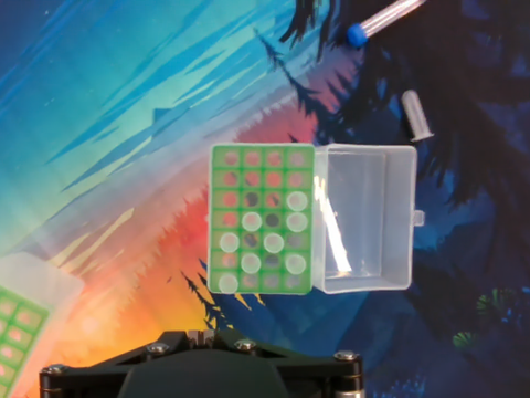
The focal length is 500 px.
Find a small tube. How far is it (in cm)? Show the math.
Pixel: (409, 98)
Opposite edges: (407, 91), (422, 138)
Apparent size = √((422 − 407)² + (138 − 91)²) = 49 px
Real size ≈ 5.3 cm
Distance = focal length × real size / apparent size = 500 × 5.3 / 49 = 54.1 cm
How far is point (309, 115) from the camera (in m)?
0.537
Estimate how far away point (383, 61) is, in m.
0.531
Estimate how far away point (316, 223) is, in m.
0.409
